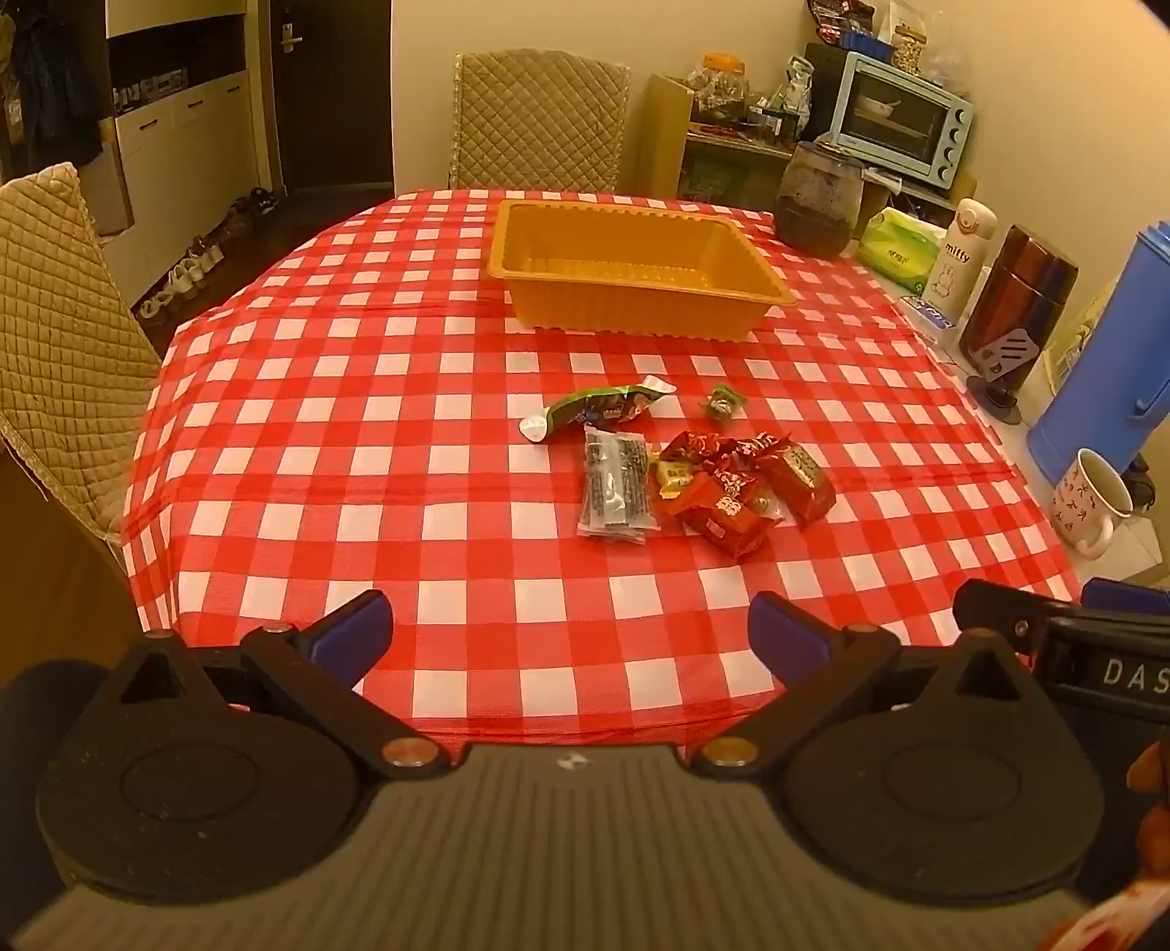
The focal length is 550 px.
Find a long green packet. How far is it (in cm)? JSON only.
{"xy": [603, 407], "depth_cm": 39.9}
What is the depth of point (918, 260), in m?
0.689
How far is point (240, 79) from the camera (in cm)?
205.2
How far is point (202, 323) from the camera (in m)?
0.487
